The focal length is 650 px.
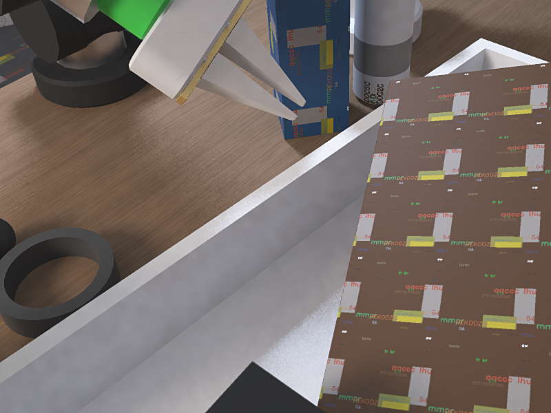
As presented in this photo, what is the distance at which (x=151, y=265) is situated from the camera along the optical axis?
0.452 metres

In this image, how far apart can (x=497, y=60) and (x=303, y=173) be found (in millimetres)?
255

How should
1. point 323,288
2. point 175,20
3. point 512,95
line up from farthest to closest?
point 323,288 > point 175,20 > point 512,95

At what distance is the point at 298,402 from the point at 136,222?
0.312 m

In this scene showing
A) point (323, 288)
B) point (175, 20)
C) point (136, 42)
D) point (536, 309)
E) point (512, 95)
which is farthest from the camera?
point (136, 42)

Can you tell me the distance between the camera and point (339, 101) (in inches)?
25.57

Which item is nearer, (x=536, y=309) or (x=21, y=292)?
(x=536, y=309)

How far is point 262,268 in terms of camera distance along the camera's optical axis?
536 mm

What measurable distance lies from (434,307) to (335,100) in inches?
12.30

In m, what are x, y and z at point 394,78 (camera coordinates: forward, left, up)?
(0.679, -0.125, 0.133)

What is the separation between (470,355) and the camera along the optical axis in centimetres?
36.0

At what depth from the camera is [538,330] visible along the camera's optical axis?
0.353m

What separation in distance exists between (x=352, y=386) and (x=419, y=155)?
16.9 centimetres

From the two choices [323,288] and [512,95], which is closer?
[512,95]

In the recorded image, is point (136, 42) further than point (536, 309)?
Yes

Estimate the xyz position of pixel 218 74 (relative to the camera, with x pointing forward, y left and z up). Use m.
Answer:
(0.504, 0.044, 0.102)

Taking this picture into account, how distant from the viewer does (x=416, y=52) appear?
78.2 centimetres

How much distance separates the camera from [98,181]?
0.642 m

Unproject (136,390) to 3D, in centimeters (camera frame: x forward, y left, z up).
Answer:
(46.2, 9.9, -13.1)

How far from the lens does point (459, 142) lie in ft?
1.466

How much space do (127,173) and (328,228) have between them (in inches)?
8.50

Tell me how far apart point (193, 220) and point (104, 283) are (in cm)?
11.1

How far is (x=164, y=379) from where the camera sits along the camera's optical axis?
467 millimetres
